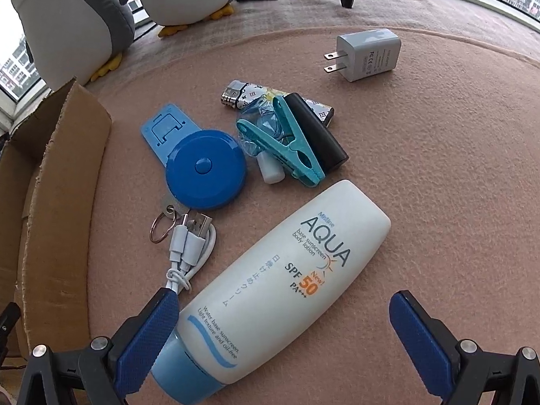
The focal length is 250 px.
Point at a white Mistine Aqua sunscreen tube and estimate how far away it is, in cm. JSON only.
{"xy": [267, 298], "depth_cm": 10.2}
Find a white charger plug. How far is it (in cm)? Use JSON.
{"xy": [368, 52], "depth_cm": 14.2}
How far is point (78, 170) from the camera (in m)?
0.14
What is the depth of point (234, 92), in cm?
16.5
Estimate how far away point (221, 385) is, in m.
0.10
